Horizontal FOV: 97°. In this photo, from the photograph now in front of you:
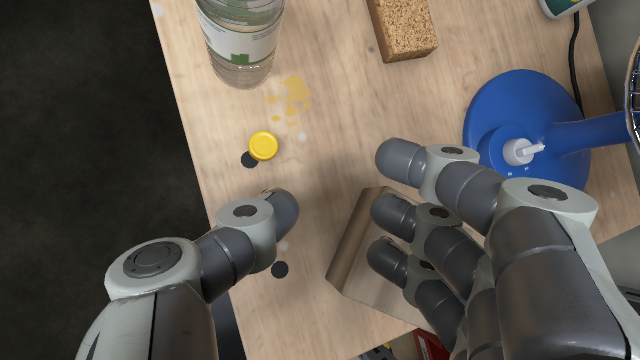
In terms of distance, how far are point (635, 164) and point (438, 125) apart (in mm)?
355

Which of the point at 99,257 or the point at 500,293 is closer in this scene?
the point at 500,293

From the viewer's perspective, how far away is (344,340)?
0.314 meters

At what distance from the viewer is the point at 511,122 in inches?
14.14

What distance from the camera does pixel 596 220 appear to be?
423 millimetres

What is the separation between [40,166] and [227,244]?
1.273 meters

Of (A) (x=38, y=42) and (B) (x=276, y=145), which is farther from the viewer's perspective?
(A) (x=38, y=42)

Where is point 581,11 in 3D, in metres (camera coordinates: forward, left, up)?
(0.447, -0.407, 0.263)

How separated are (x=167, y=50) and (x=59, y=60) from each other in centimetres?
110.5

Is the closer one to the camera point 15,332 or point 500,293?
point 500,293

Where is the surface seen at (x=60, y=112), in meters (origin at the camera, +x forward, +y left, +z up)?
(1.011, 0.915, 0.238)

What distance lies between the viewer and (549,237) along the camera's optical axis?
0.209 feet

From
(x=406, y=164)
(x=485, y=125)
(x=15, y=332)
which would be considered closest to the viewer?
(x=406, y=164)

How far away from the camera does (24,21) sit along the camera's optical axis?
1003 millimetres

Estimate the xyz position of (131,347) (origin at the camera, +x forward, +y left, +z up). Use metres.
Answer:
(0.068, 0.045, -0.040)

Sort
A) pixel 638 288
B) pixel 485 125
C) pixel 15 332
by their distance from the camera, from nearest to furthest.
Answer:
pixel 485 125, pixel 638 288, pixel 15 332

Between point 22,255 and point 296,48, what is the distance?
1.218 m

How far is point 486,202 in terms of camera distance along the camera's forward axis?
9.2 centimetres

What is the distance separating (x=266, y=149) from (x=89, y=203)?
1.051 metres

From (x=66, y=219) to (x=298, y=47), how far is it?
1.120m

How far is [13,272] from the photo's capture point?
0.945 metres

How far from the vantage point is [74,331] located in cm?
97.5

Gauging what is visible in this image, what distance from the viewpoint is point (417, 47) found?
1.087 feet
